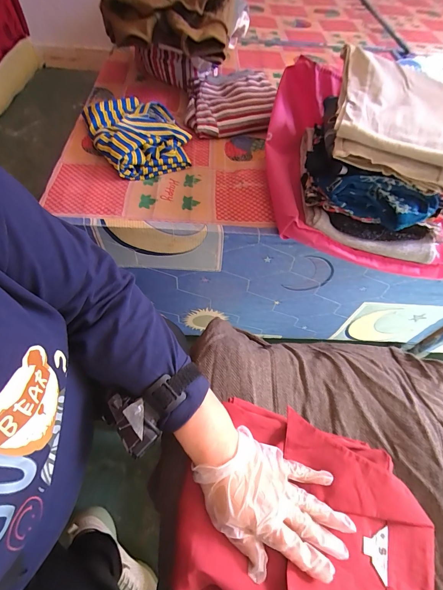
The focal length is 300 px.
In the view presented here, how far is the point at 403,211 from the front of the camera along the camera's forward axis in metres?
0.463

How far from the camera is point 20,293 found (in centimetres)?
23.4

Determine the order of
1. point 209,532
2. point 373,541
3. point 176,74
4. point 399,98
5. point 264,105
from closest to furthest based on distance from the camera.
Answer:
point 209,532 → point 373,541 → point 399,98 → point 264,105 → point 176,74

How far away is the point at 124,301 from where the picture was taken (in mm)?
321

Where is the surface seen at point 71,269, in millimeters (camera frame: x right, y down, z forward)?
(-148, -24, 281)

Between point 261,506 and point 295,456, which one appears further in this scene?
point 295,456

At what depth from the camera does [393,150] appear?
0.440 meters

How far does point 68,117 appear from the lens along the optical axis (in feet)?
5.152

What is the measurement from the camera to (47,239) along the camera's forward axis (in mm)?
257

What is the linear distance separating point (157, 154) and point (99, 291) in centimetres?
40.0

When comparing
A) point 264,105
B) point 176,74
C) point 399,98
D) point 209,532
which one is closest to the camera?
point 209,532

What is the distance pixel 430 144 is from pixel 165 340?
1.448 ft

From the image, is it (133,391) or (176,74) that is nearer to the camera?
(133,391)

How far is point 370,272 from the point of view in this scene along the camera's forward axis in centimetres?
63.4

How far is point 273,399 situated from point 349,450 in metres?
0.115

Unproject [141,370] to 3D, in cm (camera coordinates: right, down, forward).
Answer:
(-8.9, 8.4, 31.6)

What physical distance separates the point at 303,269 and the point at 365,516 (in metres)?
0.408

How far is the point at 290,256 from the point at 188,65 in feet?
1.870

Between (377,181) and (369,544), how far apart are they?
47.6cm

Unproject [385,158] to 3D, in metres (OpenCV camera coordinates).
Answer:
(0.227, -0.189, 0.446)

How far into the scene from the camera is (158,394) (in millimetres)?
312

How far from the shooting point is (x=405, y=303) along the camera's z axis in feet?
2.403

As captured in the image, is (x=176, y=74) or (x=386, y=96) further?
(x=176, y=74)
